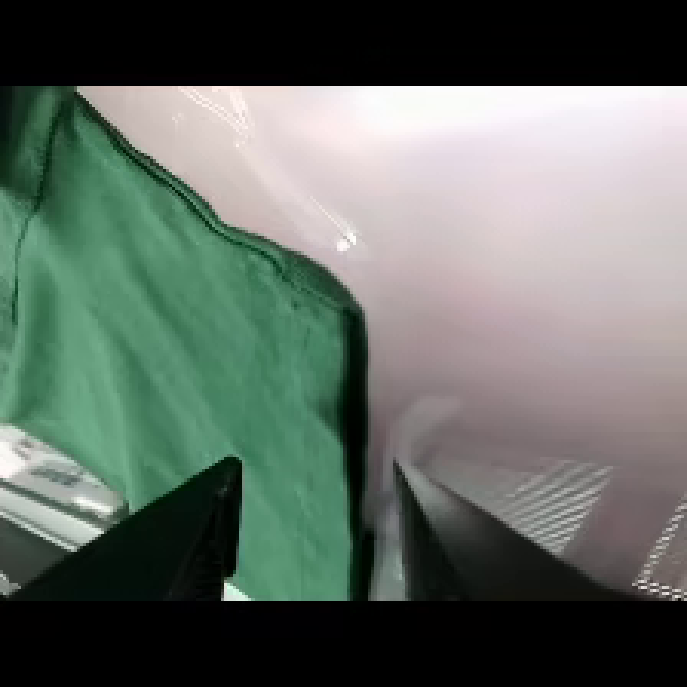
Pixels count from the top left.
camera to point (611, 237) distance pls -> Depth: 10.7 cm.
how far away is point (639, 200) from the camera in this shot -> It's 10.1 cm away.
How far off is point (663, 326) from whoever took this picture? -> Roughly 11.0 cm.
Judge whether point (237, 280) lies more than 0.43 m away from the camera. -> no
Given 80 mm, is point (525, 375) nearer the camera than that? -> no
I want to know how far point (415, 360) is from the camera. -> The camera is 15.0 cm from point (415, 360).
